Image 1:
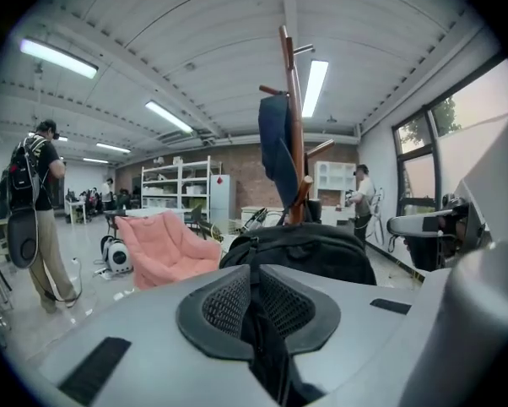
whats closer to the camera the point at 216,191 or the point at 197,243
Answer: point at 197,243
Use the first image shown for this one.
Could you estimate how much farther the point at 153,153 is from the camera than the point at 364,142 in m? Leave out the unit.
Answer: 1.60
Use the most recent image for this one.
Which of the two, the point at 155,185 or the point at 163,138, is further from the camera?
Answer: point at 155,185
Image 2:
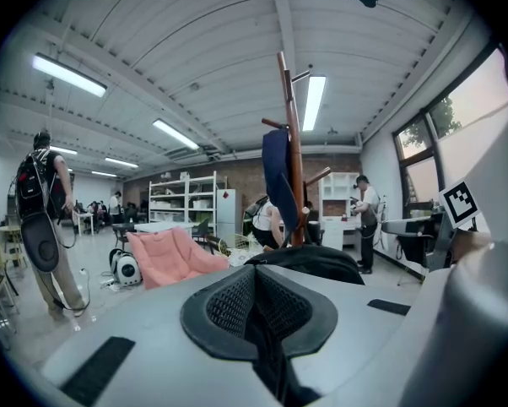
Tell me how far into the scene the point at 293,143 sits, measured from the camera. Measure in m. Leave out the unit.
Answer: 0.32
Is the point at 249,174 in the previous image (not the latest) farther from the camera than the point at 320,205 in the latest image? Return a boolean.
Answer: true
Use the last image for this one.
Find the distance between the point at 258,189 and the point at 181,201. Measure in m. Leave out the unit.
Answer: 2.32
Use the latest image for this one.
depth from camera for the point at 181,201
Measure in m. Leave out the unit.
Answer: 3.53
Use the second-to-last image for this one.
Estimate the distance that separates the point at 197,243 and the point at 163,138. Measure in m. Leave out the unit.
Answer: 3.64
